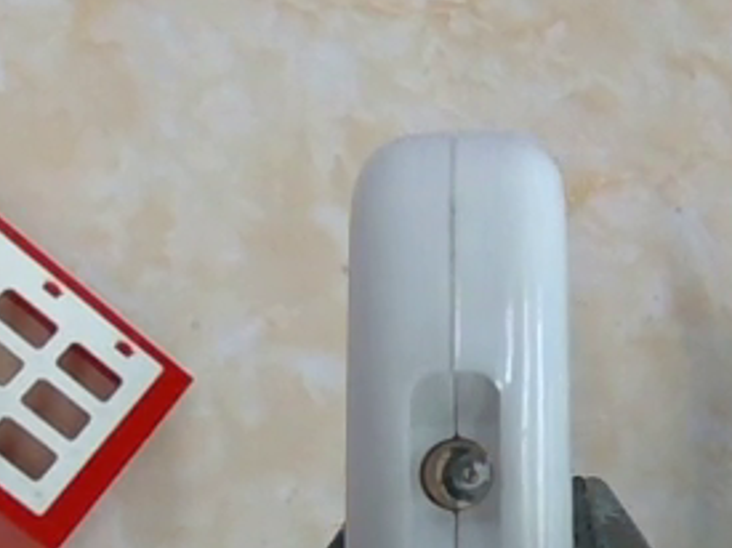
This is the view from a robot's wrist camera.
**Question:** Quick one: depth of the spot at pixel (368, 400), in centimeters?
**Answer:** roughly 8.7 cm

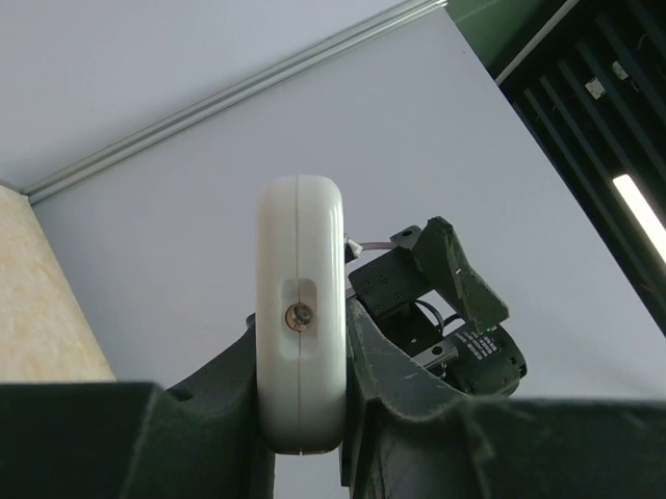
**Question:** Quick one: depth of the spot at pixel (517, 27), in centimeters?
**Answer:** roughly 214.0 cm

